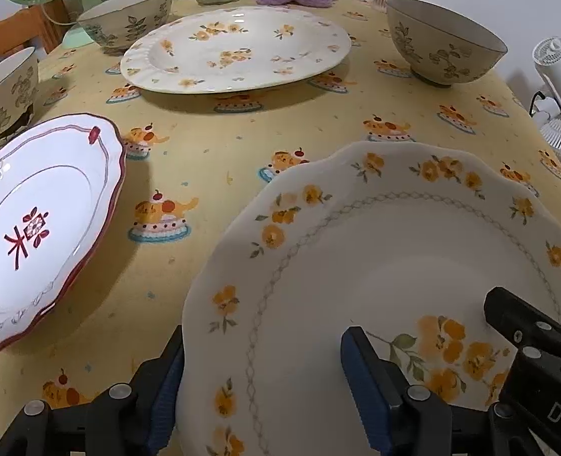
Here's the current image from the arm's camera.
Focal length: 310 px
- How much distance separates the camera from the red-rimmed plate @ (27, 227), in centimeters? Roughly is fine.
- 16cm
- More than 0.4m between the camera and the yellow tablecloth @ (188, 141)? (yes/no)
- no
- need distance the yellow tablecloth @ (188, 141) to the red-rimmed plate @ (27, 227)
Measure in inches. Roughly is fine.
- 5in
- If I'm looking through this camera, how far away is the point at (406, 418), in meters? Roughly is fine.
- 0.06m
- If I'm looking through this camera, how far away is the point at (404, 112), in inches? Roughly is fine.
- 9in
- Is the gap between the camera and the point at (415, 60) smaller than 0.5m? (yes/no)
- yes
